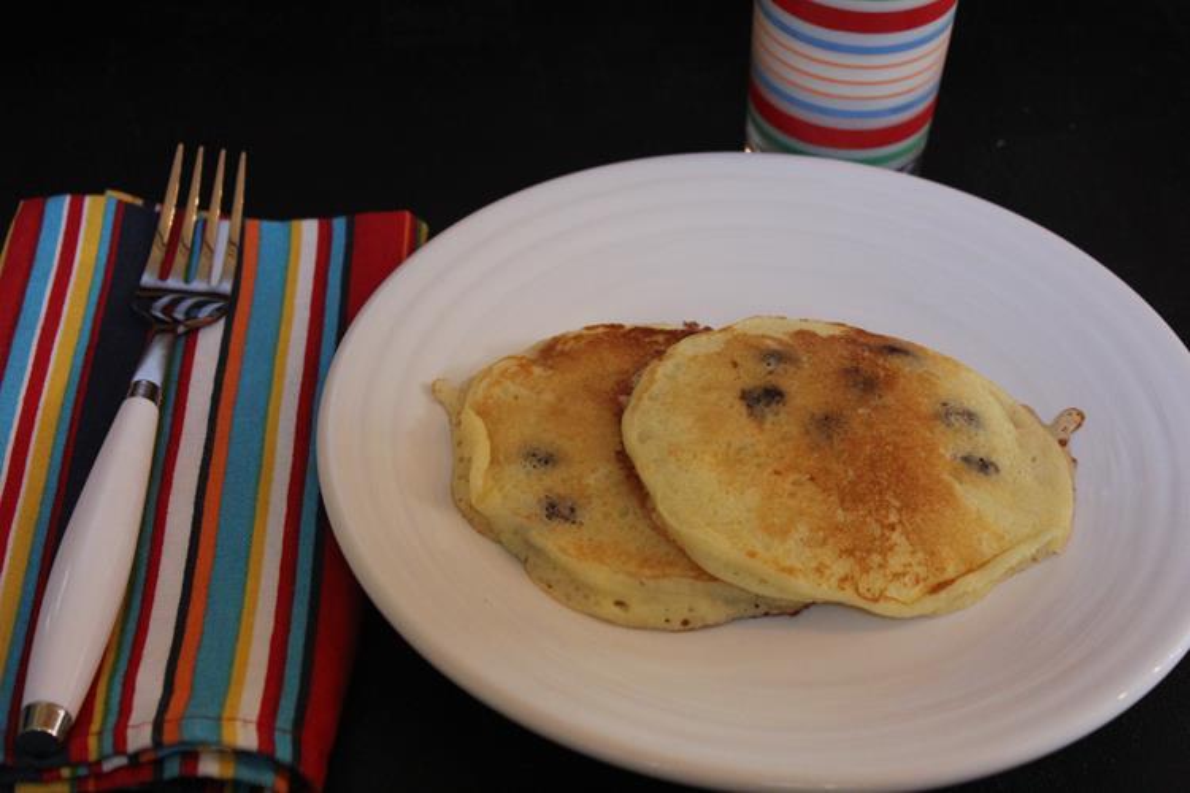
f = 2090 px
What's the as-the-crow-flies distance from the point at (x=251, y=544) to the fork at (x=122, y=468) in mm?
The distance is about 44 millimetres.
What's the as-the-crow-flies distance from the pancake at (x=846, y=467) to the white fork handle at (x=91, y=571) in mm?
The distance is about 216 millimetres.
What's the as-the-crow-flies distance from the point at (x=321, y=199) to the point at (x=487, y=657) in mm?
The distance is about 289 millimetres.
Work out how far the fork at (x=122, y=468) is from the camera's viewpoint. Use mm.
That's 622 millimetres.
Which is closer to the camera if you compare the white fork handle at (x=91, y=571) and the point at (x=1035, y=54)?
Going with the white fork handle at (x=91, y=571).
